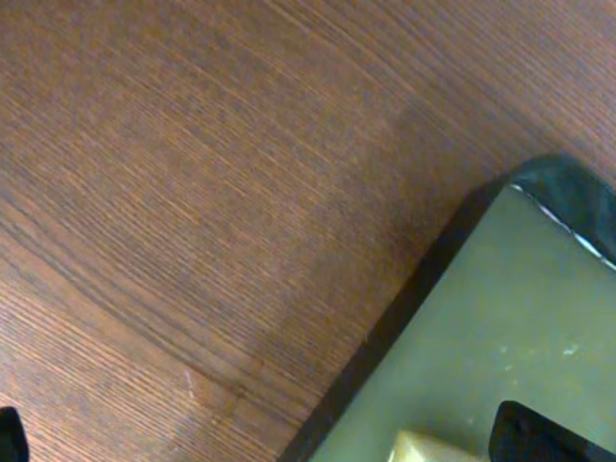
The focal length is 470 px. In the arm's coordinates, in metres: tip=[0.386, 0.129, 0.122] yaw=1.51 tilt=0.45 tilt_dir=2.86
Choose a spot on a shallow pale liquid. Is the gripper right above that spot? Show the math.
Shallow pale liquid: pixel (533, 330)
Spot straight below the gripper: (232, 327)
Gap right in the image ~ 0.153 m
Gap up in the image ~ -0.003 m
Image right, in the arm's axes = (cos(yaw), sin(yaw)) = (cos(1.51), sin(1.51)) = (0.061, 0.998)
Image up, in the arm's axes = (-sin(yaw), cos(yaw)) = (-0.998, 0.061)
Move = gap right * image right + gap up * image up = 0.153 * (0.061, 0.998) + (-0.003) * (-0.998, 0.061) = (0.012, 0.153) m
Goal = tip + move = (0.386, 0.129) + (0.012, 0.153) = (0.398, 0.282) m
Length of the move = sqrt(0.012**2 + 0.153**2) = 0.153 m
Lined up (within 0.02 m)? 0.153 >= 0.02, so no
